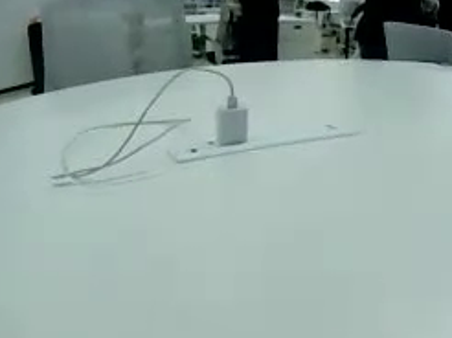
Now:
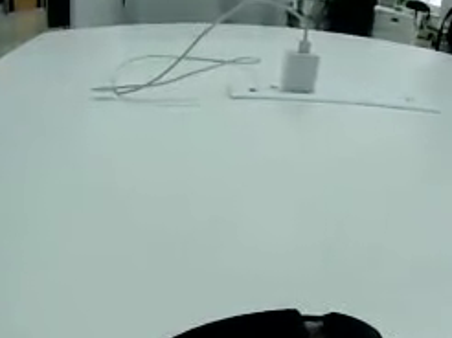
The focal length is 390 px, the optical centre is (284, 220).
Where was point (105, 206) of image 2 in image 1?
[112, 293]
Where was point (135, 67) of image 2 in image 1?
[79, 144]
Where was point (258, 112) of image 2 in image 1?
[206, 172]
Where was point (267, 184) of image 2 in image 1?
[237, 242]
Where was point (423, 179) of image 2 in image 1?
[361, 205]
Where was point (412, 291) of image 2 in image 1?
[374, 305]
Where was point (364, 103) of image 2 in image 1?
[294, 140]
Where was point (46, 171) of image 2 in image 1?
[44, 269]
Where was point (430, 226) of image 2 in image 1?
[376, 248]
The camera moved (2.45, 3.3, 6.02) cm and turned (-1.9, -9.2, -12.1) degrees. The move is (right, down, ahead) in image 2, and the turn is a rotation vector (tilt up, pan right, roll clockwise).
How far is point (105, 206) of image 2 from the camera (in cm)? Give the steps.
In image 1: (112, 293)
Lens distortion: too large to triangulate
Estimated depth ≈ 25.0 cm
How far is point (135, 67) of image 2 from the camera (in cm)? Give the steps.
In image 1: (79, 144)
Lens distortion: too large to triangulate
Estimated depth ≈ 53.7 cm
